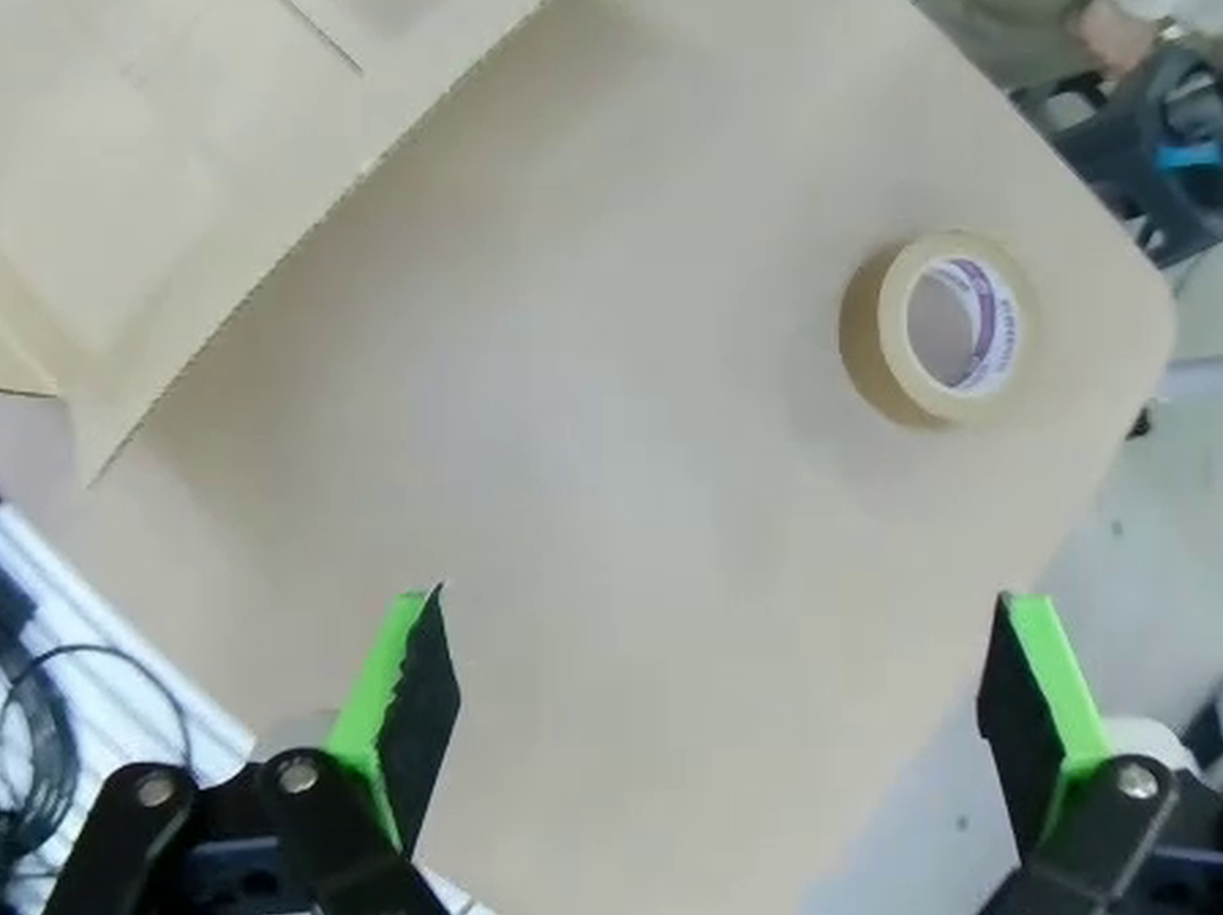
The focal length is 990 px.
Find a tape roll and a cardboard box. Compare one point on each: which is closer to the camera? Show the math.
Tape roll: pixel (935, 330), depth ≈ 59.6 cm
Cardboard box: pixel (53, 235), depth ≈ 45.9 cm
Comparison: 45.9 < 59.6
Answer: cardboard box
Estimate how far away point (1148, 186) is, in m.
1.333
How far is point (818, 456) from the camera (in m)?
0.567
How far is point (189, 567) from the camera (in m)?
0.465
